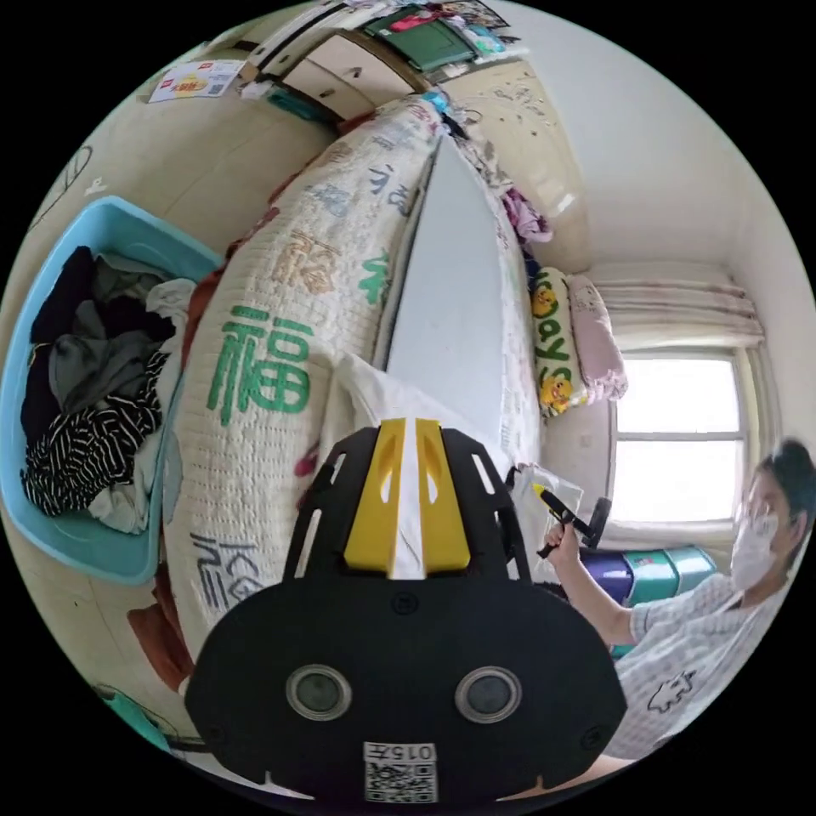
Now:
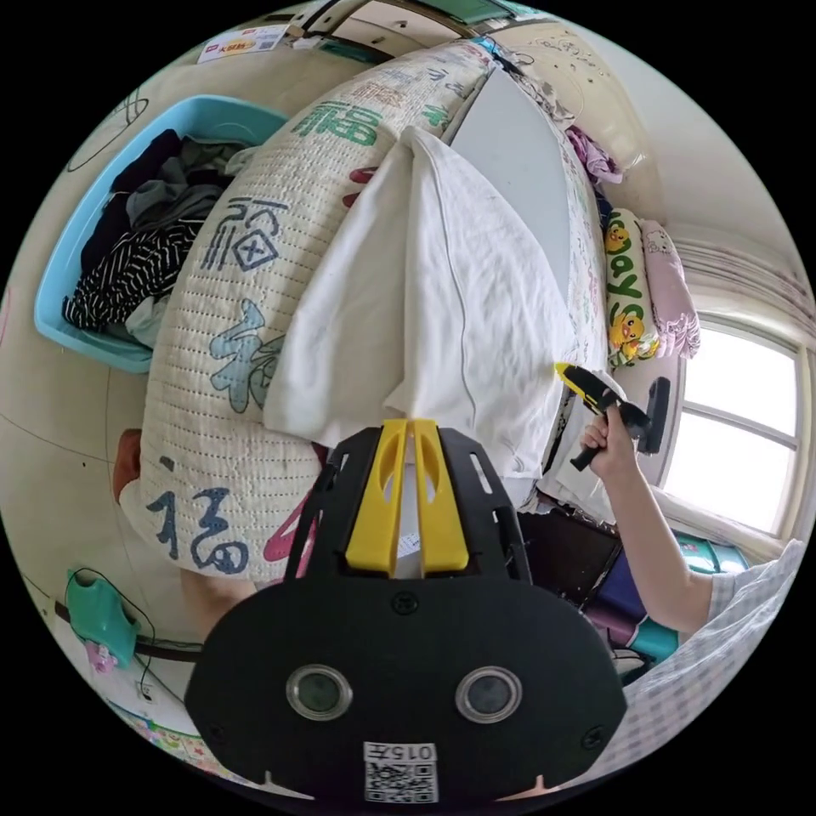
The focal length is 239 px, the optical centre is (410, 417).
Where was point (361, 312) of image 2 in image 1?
hidden
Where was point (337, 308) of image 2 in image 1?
hidden
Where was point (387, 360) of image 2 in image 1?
hidden
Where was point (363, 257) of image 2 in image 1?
hidden
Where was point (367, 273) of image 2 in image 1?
hidden
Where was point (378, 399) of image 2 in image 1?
hidden
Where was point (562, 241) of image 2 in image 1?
[494, 363]
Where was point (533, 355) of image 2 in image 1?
hidden
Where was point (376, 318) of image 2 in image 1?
hidden
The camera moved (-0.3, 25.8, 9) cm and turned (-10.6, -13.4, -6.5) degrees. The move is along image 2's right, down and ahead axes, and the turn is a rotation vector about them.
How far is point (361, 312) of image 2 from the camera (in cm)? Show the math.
Same point in image 1: hidden, so can't triangulate
Depth ≈ 20.9 cm
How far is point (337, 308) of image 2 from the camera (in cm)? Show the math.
Same point in image 1: hidden, so can't triangulate
Depth ≈ 19.6 cm
